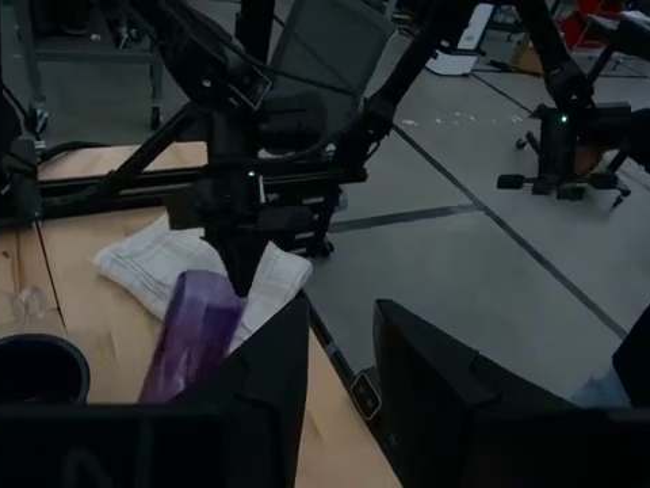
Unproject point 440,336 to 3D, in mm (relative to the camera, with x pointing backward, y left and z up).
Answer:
(-84, -22, -18)

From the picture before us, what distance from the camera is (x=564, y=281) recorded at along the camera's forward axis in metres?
2.293

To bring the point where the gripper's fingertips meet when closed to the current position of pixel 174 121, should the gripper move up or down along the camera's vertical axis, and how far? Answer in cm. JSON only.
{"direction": "up", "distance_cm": 19.8}

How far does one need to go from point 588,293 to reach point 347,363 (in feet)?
6.983

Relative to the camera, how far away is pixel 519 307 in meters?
2.063

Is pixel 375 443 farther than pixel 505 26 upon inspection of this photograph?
No

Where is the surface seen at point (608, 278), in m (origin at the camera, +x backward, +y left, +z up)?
(-2.404, -1.528, -0.187)

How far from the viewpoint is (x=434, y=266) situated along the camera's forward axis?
7.013ft

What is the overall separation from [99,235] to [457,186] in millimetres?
2468

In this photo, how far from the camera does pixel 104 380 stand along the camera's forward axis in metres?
0.476

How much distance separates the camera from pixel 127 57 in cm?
225.4

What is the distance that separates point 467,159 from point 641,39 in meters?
1.134

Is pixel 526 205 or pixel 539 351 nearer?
pixel 539 351

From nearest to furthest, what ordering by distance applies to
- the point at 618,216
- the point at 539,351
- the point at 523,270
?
the point at 539,351
the point at 523,270
the point at 618,216

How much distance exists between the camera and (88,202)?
0.654 meters

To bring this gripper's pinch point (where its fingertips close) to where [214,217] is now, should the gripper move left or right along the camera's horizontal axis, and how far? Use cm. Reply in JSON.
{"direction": "left", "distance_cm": 12.2}

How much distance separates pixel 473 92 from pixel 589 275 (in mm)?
2414

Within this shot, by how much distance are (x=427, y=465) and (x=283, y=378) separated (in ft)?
0.103

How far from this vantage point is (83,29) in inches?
90.89

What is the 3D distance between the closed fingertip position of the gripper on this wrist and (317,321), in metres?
0.509

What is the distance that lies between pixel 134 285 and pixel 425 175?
2.456 m

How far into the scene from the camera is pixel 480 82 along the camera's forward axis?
14.772 ft

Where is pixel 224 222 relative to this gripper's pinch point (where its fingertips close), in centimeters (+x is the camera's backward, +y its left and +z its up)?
(-35.5, 11.4, 4.2)

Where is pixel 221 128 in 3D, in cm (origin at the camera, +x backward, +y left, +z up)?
(-46.1, 11.0, 12.2)

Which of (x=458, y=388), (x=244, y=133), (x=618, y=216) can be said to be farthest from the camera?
(x=618, y=216)

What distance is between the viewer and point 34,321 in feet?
1.656

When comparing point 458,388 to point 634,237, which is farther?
point 634,237
